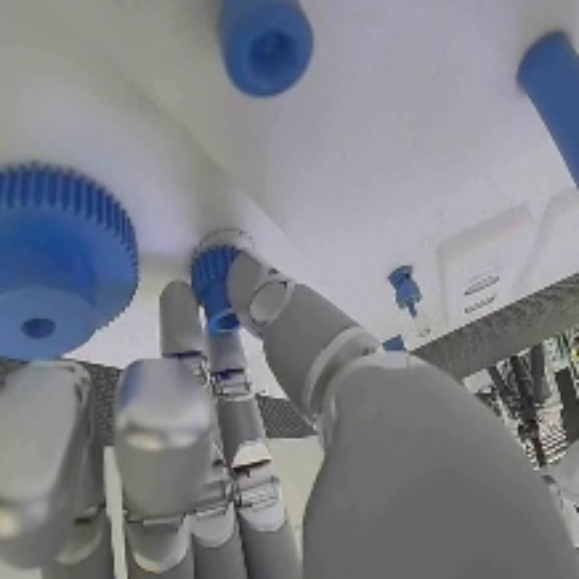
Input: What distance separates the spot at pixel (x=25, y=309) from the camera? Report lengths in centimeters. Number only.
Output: 7.9
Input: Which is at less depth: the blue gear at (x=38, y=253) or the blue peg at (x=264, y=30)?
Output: blue peg
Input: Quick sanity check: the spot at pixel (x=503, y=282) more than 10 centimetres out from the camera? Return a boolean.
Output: true
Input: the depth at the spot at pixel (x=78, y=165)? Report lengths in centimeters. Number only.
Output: 8.0
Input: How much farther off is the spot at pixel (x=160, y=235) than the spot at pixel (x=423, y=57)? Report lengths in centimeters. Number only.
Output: 3.9
